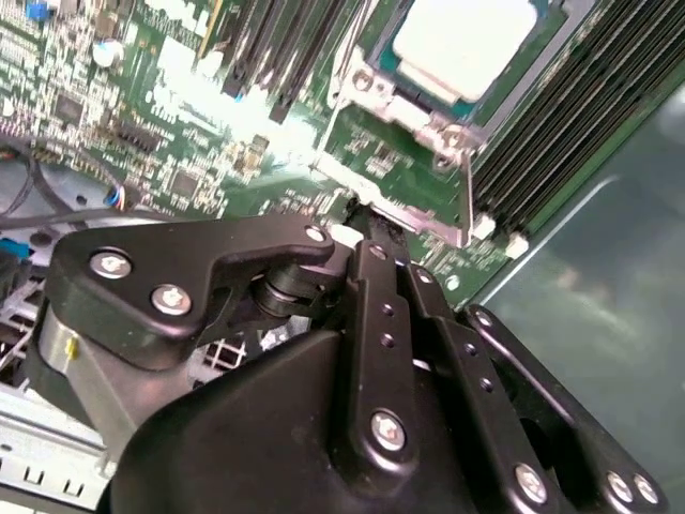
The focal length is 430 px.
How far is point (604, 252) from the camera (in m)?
0.18
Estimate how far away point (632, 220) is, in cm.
17.2
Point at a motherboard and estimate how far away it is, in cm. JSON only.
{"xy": [460, 117], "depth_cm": 18.1}
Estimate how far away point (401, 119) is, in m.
0.18
